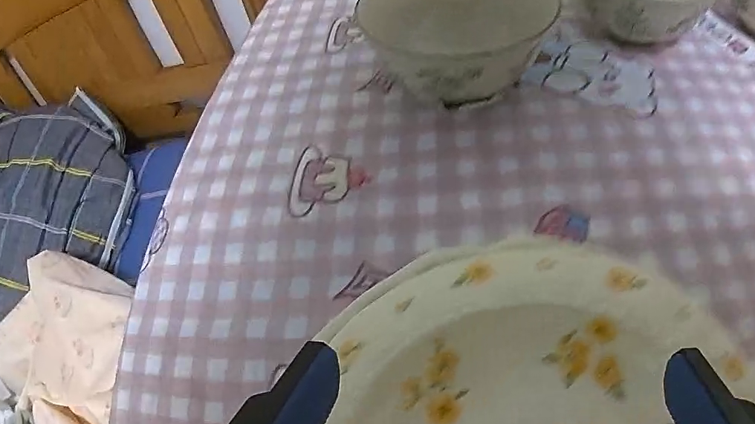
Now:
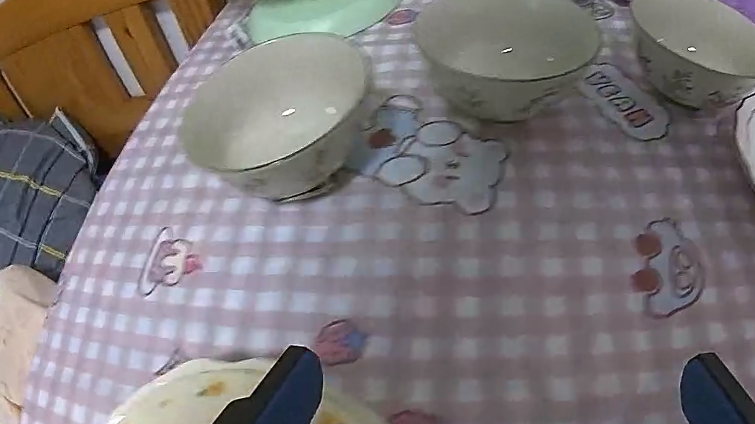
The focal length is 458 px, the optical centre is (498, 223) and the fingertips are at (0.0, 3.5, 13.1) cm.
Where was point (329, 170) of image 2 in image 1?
[513, 76]
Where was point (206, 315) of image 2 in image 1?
[395, 224]
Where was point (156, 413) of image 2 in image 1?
[393, 320]
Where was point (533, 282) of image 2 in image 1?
[708, 168]
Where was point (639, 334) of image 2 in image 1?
out of view
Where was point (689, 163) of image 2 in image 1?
out of view
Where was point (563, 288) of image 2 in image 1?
[730, 173]
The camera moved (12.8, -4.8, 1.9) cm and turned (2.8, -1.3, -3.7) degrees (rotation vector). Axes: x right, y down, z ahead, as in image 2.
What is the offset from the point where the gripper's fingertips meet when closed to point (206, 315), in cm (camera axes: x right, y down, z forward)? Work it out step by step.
In image 1: (395, 224)
Lens distortion: too large to triangulate
Depth by eye ≈ 23.9 cm
Right of the camera ≈ -18.2 cm
Down from the camera ≈ 5.8 cm
Offset = (right, down, depth) - fingertips = (-18.2, 5.8, 23.9) - (0.0, 3.5, 13.1) = (-18.2, 2.3, 10.8) cm
Would the fingertips close on that exact spot? no
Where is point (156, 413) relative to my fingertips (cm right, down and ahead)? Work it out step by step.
In image 1: (393, 320)
Lens distortion: too large to triangulate
Depth by eye ≈ 16.6 cm
Right of the camera ≈ -17.1 cm
Down from the camera ≈ 9.5 cm
Offset = (right, down, depth) - fingertips = (-17.1, 9.5, 16.6) - (0.0, 3.5, 13.1) = (-17.1, 6.0, 3.5) cm
Would the fingertips close on that exact spot? no
